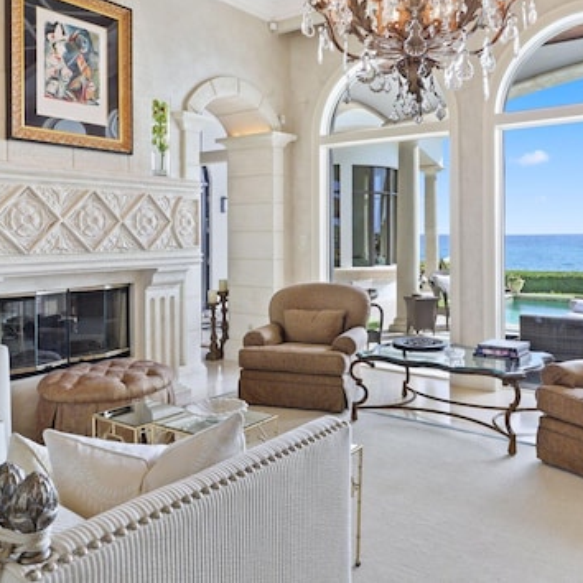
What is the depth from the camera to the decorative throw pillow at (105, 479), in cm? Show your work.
Opposite edges: (44, 447), (166, 447)
Real size across the view ≈ 28.8 cm
Size in pixels = 166 - 44 = 122 px
Focal length ≈ 600 px
Depth = focal length * real size / size in pixels = 600 * 28.8 / 122 = 141.6 cm
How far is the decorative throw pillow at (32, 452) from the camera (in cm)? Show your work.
Opposite edges: (8, 447), (51, 468)
Real size across the view ≈ 11.8 cm
Size in pixels = sqrt((51 - 8)^2 + (468 - 447)^2) = 48 px
Depth = focal length * real size / size in pixels = 600 * 11.8 / 48 = 147.5 cm
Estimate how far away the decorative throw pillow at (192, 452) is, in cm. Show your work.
Opposite edges: (142, 480), (244, 429)
Real size across the view ≈ 27.4 cm
Size in pixels = sqrt((244 - 142)^2 + (480 - 429)^2) = 114 px
Depth = focal length * real size / size in pixels = 600 * 27.4 / 114 = 144.2 cm
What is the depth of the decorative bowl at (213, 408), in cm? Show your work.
Opposite edges: (189, 412), (246, 403)
Real size across the view ≈ 31.2 cm
Size in pixels = sqrt((246 - 189)^2 + (412 - 403)^2) = 58 px
Depth = focal length * real size / size in pixels = 600 * 31.2 / 58 = 322.8 cm
